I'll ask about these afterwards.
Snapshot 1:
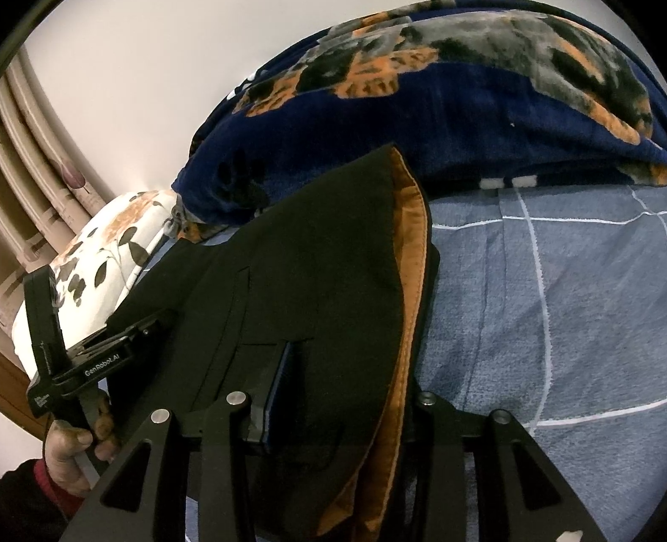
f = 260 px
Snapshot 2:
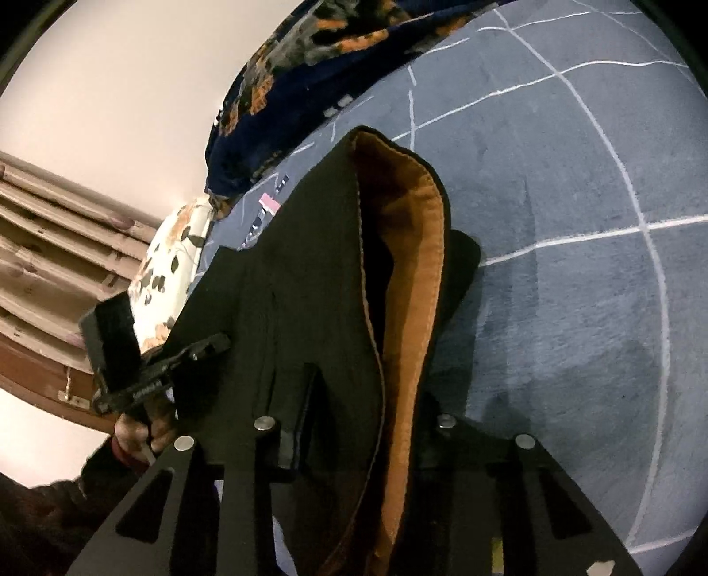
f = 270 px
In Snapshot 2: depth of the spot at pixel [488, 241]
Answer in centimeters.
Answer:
11.8
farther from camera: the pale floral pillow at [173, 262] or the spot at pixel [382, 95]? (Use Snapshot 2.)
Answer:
pale floral pillow at [173, 262]
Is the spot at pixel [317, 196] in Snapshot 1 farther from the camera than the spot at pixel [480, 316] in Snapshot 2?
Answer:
Yes.
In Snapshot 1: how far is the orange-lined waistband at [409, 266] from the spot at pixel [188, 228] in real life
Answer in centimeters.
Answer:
33.3
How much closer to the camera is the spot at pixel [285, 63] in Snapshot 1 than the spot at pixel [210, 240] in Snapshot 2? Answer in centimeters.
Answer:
37.3
